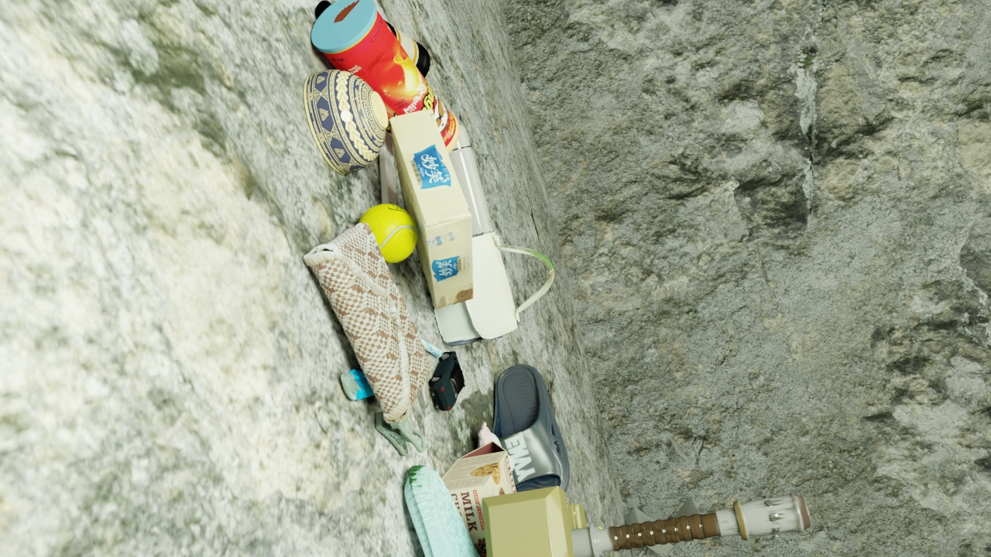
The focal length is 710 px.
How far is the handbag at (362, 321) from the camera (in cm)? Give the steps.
Opposite edges: (321, 244), (409, 417)
Real size across the view ≈ 19.4 cm
Size in pixels = √((409 - 321)² + (417 - 244)²) = 194 px
Distance from the camera = focal length · real size / size in pixels = 710 · 19.4 / 194 = 71.0 cm
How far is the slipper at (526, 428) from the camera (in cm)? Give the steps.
Opposite edges: (507, 368), (544, 487)
Real size across the view ≈ 20.2 cm
Size in pixels = √((544 - 507)² + (487 - 368)²) = 125 px
Distance from the camera = focal length · real size / size in pixels = 710 · 20.2 / 125 = 114.7 cm
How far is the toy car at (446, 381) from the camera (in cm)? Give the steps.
Opposite edges: (456, 353), (433, 405)
Real size across the view ≈ 7.4 cm
Size in pixels = √((456 - 433)² + (405 - 353)²) = 57 px
Distance from the camera = focal length · real size / size in pixels = 710 · 7.4 / 57 = 92.2 cm
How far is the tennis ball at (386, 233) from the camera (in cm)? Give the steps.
Opposite edges: (375, 205), (408, 256)
Real size across the view ≈ 6.7 cm
Size in pixels = √((408 - 375)² + (256 - 205)²) = 61 px
Distance from the camera = focal length · real size / size in pixels = 710 · 6.7 / 61 = 78.0 cm
